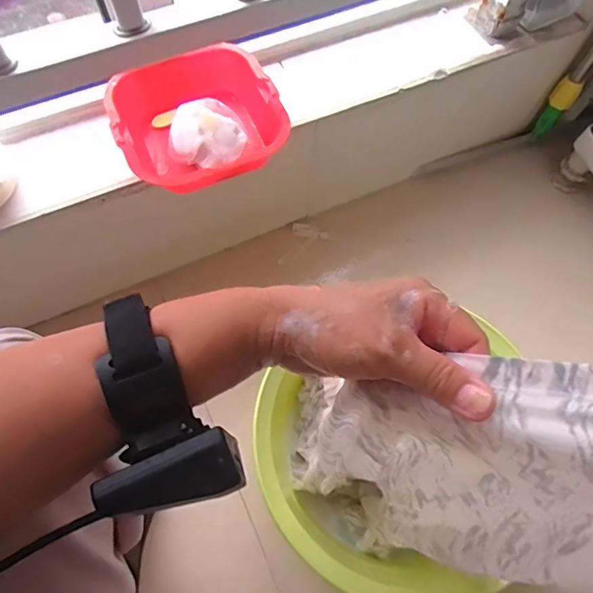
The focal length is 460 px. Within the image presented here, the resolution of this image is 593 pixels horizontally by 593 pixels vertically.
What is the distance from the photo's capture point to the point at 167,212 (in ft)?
2.03

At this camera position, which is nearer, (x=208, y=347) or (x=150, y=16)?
(x=208, y=347)

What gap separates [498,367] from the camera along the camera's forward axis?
0.752ft

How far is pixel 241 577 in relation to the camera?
0.58m

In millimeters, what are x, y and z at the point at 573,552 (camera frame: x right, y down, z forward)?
(162, 150, 269)

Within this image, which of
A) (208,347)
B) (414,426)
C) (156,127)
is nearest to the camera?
(208,347)

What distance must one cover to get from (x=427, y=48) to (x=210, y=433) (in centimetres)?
69.8

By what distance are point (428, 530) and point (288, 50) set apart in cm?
59.5

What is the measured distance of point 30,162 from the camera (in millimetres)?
589

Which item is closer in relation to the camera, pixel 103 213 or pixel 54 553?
pixel 54 553

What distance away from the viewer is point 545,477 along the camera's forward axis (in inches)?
8.97

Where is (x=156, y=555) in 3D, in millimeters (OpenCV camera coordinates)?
(-178, 329, 585)

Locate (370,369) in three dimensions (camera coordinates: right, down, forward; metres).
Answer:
(0.036, 0.036, 0.226)

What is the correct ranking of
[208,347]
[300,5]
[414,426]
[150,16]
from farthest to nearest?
[300,5], [150,16], [414,426], [208,347]

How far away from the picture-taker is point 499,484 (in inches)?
10.92

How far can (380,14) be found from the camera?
64.3cm

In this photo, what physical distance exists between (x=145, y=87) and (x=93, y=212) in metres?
0.16

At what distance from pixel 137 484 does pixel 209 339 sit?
0.253ft

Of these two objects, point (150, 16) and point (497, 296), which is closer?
point (150, 16)

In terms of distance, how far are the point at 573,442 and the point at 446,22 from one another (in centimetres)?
68.1

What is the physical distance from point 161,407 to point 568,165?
2.760ft

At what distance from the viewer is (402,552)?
0.55 metres

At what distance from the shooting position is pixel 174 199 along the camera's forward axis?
23.92 inches
